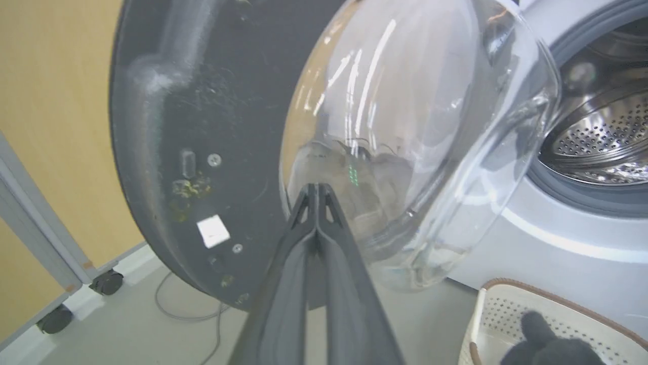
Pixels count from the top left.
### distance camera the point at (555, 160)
That's 41.0 cm.

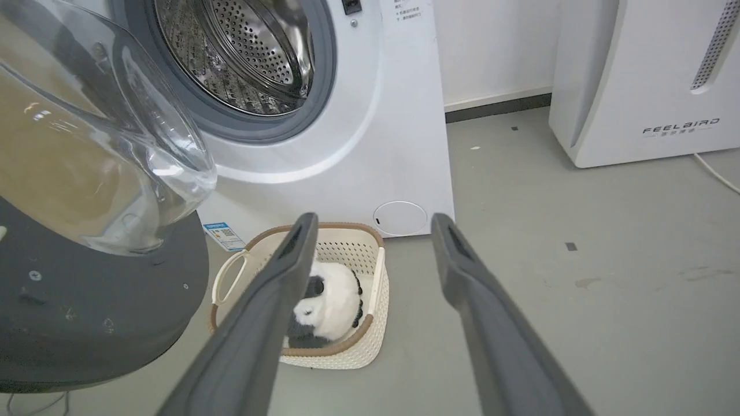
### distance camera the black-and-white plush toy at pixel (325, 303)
That's 45.1 cm.

